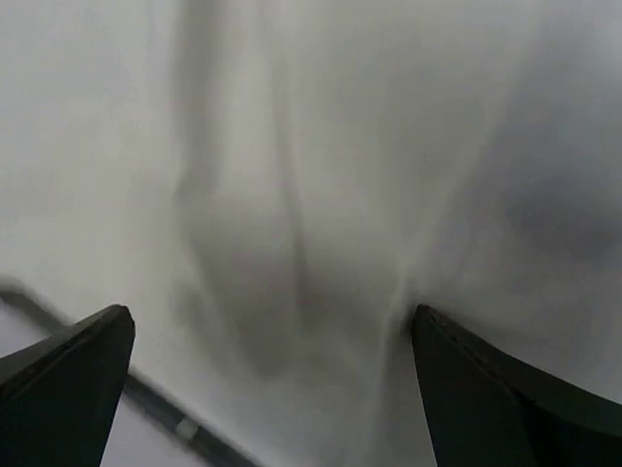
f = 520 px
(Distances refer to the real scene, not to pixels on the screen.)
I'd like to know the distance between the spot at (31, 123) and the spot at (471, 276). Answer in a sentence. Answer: The distance of the spot at (31, 123) from the spot at (471, 276) is about 15.3 cm.
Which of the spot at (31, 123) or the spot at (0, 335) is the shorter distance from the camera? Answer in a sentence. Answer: Between the spot at (31, 123) and the spot at (0, 335), the one closer to the camera is the spot at (31, 123).
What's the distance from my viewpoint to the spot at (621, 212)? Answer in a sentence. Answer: The distance from the camera to the spot at (621, 212) is 12.0 cm.
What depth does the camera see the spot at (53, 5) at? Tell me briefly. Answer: The spot at (53, 5) sits 15.8 cm from the camera.
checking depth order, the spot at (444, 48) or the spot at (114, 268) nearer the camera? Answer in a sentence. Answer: Between the spot at (444, 48) and the spot at (114, 268), the one closer to the camera is the spot at (444, 48).
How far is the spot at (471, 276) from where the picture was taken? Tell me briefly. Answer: The spot at (471, 276) sits 13.9 cm from the camera.
